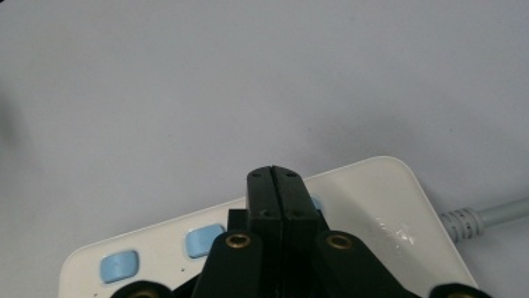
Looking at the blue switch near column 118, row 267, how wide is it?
1.2 cm

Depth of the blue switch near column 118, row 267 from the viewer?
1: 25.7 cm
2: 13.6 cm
2

